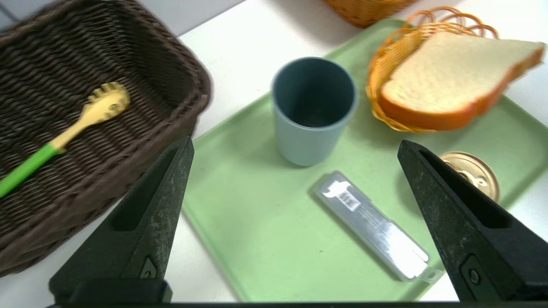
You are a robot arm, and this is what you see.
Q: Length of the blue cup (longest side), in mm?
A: 106
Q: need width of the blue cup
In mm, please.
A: 66
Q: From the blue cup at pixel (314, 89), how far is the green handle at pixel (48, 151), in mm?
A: 301
